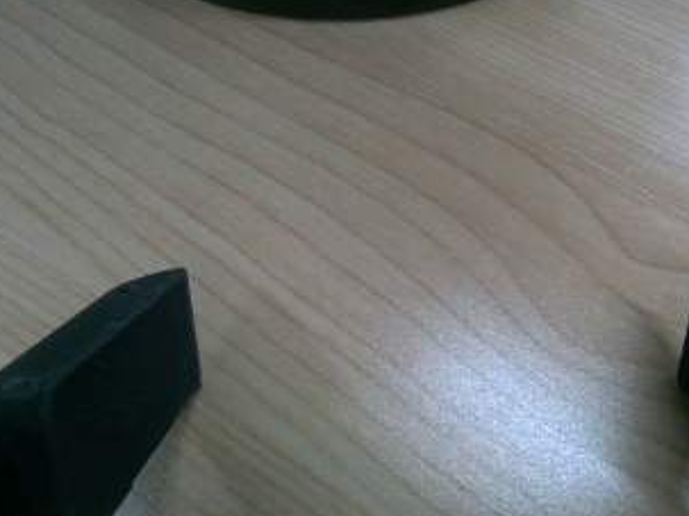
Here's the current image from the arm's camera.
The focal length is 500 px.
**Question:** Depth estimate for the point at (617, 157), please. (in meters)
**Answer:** approx. 0.12 m

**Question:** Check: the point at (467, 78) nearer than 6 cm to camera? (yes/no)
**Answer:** no

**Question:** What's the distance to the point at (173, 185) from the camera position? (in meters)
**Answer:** approx. 0.12 m

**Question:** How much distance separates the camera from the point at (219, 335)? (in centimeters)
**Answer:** approx. 10 cm

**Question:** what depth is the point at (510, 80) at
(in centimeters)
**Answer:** approx. 13 cm

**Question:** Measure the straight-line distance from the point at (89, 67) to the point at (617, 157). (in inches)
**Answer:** approx. 6 in

